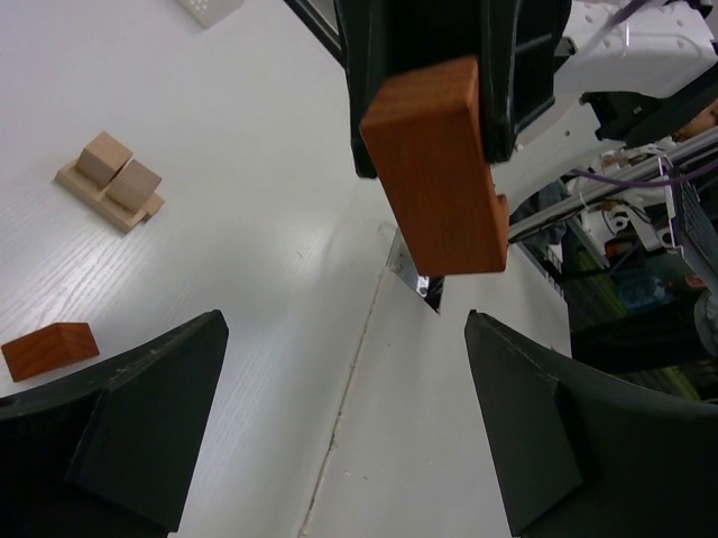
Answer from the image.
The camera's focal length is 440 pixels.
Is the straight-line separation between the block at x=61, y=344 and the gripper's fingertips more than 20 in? No
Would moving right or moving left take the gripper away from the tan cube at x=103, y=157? right
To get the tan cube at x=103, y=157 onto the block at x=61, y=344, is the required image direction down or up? down
